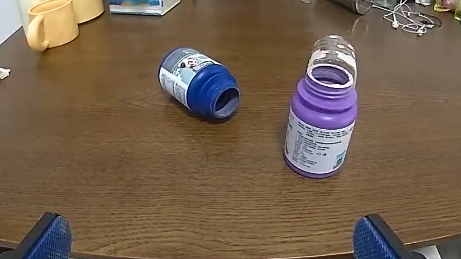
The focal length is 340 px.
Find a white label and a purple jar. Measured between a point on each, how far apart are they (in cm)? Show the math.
White label: at (317, 151), depth ≈ 29.5 cm
Purple jar: at (323, 112), depth ≈ 27.7 cm
Offset in the image plane ≈ 3.5 cm
Depth offset = 29.5 - 27.7 = 1.8 cm
Distance = √(offset in the image plane² + depth offset²) = √(3.5² + 1.8²) = 3.9 cm
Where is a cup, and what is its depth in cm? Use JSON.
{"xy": [54, 21], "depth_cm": 56.6}
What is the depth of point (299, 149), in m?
0.31
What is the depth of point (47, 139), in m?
0.38
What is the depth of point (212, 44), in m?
0.56
